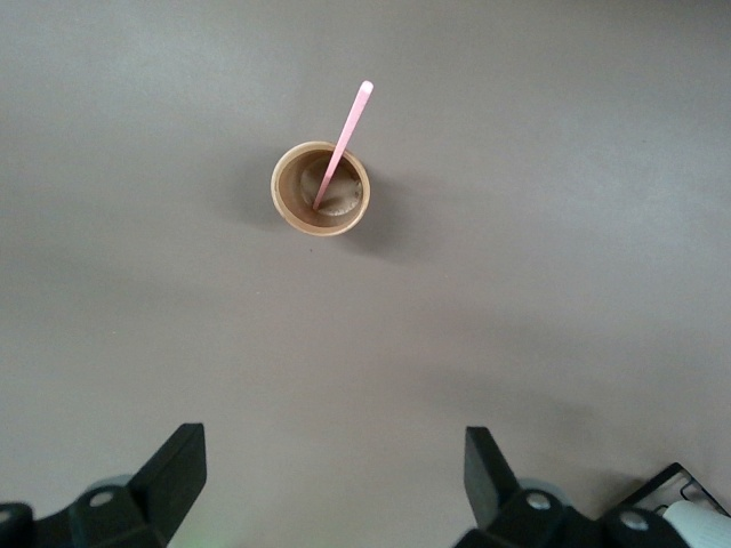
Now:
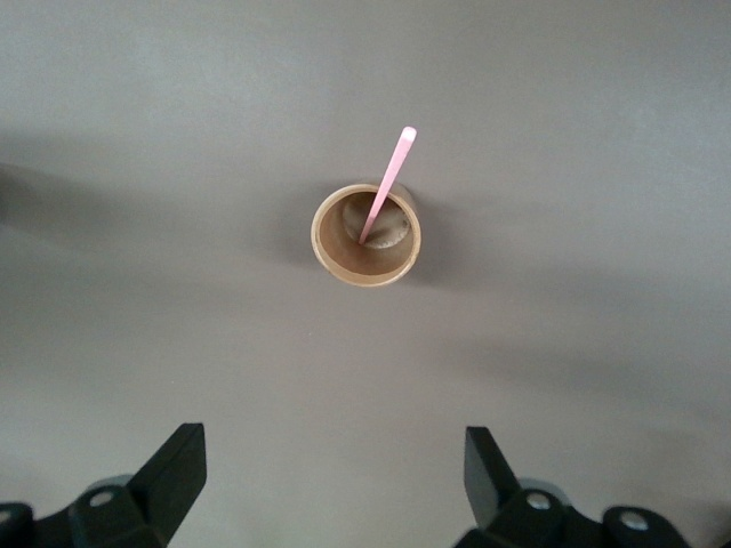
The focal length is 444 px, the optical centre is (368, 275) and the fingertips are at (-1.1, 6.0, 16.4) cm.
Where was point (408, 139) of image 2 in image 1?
[366, 92]
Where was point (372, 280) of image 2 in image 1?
[323, 230]
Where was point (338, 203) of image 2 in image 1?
[298, 162]
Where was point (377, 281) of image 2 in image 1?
[327, 232]
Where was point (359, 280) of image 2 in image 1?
[310, 229]
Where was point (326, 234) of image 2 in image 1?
[284, 188]
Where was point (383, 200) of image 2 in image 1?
[339, 158]
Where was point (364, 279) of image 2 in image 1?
[316, 229]
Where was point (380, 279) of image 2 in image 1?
[330, 230]
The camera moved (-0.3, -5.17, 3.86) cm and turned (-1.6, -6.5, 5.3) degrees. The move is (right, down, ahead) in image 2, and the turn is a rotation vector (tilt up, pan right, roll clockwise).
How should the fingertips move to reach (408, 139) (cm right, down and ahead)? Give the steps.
In image 1: (366, 92)
Lens distortion: small
With the camera's turn undone = (366, 92) rotated by (1.6, 6.5, -5.3) degrees = (399, 75)
Disparity in y = 75 − 139 = -64 px
Pixels from centre = 75 − 275 = -200 px
Depth = (focal length × move down − pixels from centre × move ahead) / disparity = (444 × (-5.17) − (-200) × 3.86) / (-64) = (-2295.48 − (-772)) / (-64) = -1523.48 / (-64) = 23.8 cm
Right of the camera = (x − centre x) × depth / focal length = (408 − 368) × 23.8 / 444 = 2.1 cm
Down from the camera = (y − centre y) × depth / focal length = (139 − 275) × 23.8 / 444 = -7.3 cm
From the fingertips = (right, down, depth) − fingertips = (2.1, -7.3, 23.8) − (-1.1, 6.0, 16.4) = (3.2, -13.3, 7.4) cm
If I closed now, would that point be between the fingertips? no
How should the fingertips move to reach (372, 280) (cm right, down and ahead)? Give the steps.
In image 1: (323, 230)
Lens distortion: small
With the camera's turn undone = (323, 230) rotated by (1.6, 6.5, -5.3) degrees = (369, 220)
Disparity in y = 220 − 280 = -60 px
Pixels from centre = 220 − 275 = -55 px
Depth = (focal length × move down − pixels from centre × move ahead) / disparity = (444 × (-5.17) − (-55) × 3.86) / (-60) = (-2295.48 − (-212.3)) / (-60) = -2083.18 / (-60) = 34.7 cm
Right of the camera = (x − centre x) × depth / focal length = (372 − 368) × 34.7 / 444 = 0.3 cm
Down from the camera = (y − centre y) × depth / focal length = (280 − 275) × 34.7 / 444 = 0.4 cm
From the fingertips = (right, down, depth) − fingertips = (0.3, 0.4, 34.7) − (-1.1, 6.0, 16.4) = (1.4, -5.6, 18.3) cm
If I closed now, would that point be between the fingertips? no
